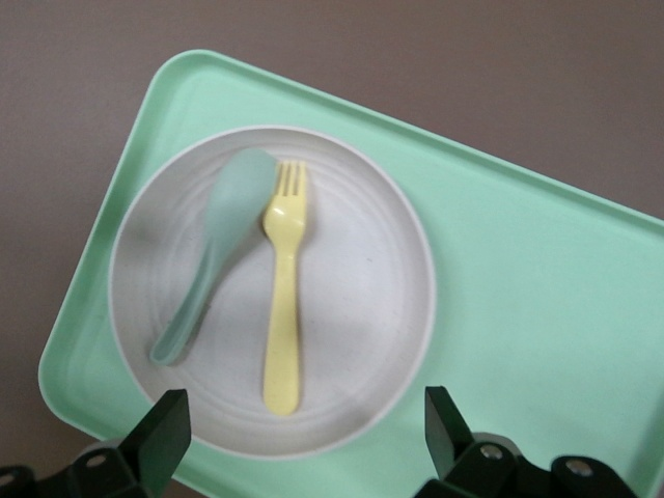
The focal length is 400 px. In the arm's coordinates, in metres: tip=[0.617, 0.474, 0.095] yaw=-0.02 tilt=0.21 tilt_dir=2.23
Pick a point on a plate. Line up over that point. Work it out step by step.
Plate: pixel (367, 284)
Spot straight below the gripper: (335, 352)
Error right in the picture ≈ 0.021 m
Error up in the picture ≈ 0.042 m
Picture right, in the arm's axes = (cos(yaw), sin(yaw)) = (cos(-0.02), sin(-0.02)) = (1.000, -0.020)
Picture up, in the arm's axes = (-sin(yaw), cos(yaw)) = (0.020, 1.000)
Move = error right × picture right + error up × picture up = 0.021 × (1.000, -0.020) + 0.042 × (0.020, 1.000) = (0.022, 0.042) m
Goal = tip + move = (0.617, 0.474) + (0.022, 0.042) = (0.639, 0.516) m
Distance to move = √(0.022² + 0.042²) = 0.047 m
Lined up before the move (within 0.02 m)? 0.047 ≥ 0.02, so no
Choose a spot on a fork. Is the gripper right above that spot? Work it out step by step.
Fork: pixel (284, 220)
Spot straight below the gripper: (335, 352)
Error right in the picture ≈ -0.028 m
Error up in the picture ≈ 0.082 m
Picture right, in the arm's axes = (cos(yaw), sin(yaw)) = (cos(-0.02), sin(-0.02)) = (1.000, -0.020)
Picture up, in the arm's axes = (-sin(yaw), cos(yaw)) = (0.020, 1.000)
Move = error right × picture right + error up × picture up = -0.028 × (1.000, -0.020) + 0.082 × (0.020, 1.000) = (-0.026, 0.083) m
Goal = tip + move = (0.617, 0.474) + (-0.026, 0.083) = (0.591, 0.557) m
Distance to move = √((-0.026)² + 0.083²) = 0.087 m
Lined up (within 0.02 m)? 0.087 ≥ 0.02, so no
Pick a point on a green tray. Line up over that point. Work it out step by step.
Green tray: pixel (547, 344)
Spot straight below the gripper: (335, 352)
Error right in the picture ≈ 0.129 m
Error up in the picture ≈ 0.005 m
Picture right, in the arm's axes = (cos(yaw), sin(yaw)) = (cos(-0.02), sin(-0.02)) = (1.000, -0.020)
Picture up, in the arm's axes = (-sin(yaw), cos(yaw)) = (0.020, 1.000)
Move = error right × picture right + error up × picture up = 0.129 × (1.000, -0.020) + 0.005 × (0.020, 1.000) = (0.129, 0.002) m
Goal = tip + move = (0.617, 0.474) + (0.129, 0.002) = (0.746, 0.476) m
Distance to move = √(0.129² + 0.002²) = 0.129 m
Lined up before the move (within 0.02 m)? 0.129 ≥ 0.02, so no
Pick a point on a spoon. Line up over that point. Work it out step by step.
Spoon: pixel (241, 194)
Spot straight below the gripper: (335, 352)
Error right in the picture ≈ -0.051 m
Error up in the picture ≈ 0.097 m
Picture right, in the arm's axes = (cos(yaw), sin(yaw)) = (cos(-0.02), sin(-0.02)) = (1.000, -0.020)
Picture up, in the arm's axes = (-sin(yaw), cos(yaw)) = (0.020, 1.000)
Move = error right × picture right + error up × picture up = -0.051 × (1.000, -0.020) + 0.097 × (0.020, 1.000) = (-0.049, 0.098) m
Goal = tip + move = (0.617, 0.474) + (-0.049, 0.098) = (0.568, 0.572) m
Distance to move = √((-0.049)² + 0.098²) = 0.110 m
Lined up before the move (within 0.02 m)? 0.110 ≥ 0.02, so no
